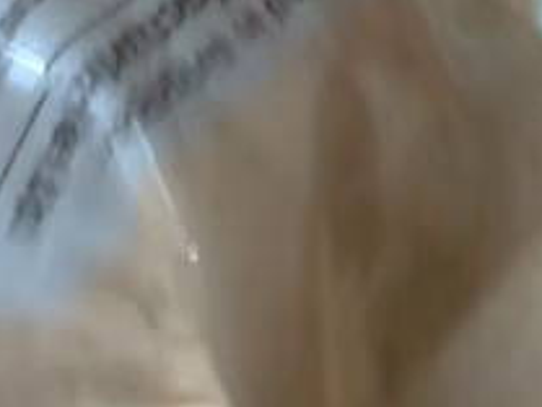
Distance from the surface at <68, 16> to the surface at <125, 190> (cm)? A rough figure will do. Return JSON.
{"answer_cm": 3}
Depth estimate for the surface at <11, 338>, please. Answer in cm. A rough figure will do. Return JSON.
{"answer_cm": 16}
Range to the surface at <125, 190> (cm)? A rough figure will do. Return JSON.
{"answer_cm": 15}
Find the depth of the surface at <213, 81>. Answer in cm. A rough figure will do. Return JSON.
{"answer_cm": 14}
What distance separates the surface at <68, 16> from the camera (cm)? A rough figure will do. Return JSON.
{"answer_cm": 15}
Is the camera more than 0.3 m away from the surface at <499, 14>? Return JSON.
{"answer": false}
